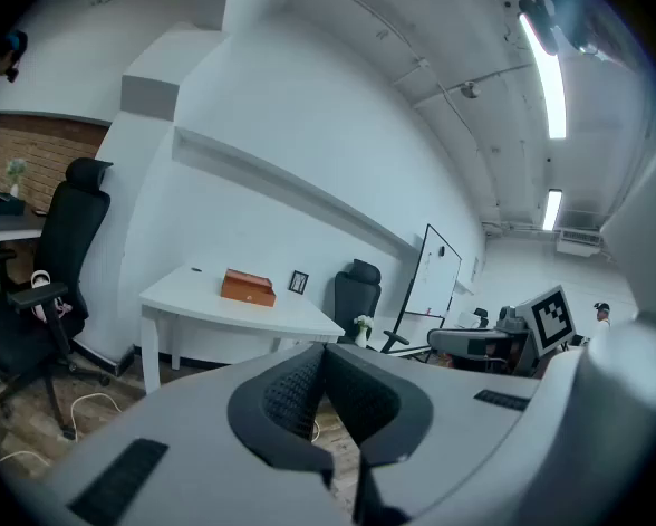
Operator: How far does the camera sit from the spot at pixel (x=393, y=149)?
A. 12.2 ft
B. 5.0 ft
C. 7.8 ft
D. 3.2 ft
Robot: B. 5.0 ft
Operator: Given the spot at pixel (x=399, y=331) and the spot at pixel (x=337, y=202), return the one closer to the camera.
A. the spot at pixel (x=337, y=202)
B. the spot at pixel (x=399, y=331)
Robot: A. the spot at pixel (x=337, y=202)
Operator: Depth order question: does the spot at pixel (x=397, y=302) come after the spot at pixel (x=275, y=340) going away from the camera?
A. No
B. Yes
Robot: B. Yes
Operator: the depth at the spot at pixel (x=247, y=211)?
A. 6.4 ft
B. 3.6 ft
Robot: B. 3.6 ft
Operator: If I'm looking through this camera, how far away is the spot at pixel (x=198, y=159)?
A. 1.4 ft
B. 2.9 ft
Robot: B. 2.9 ft
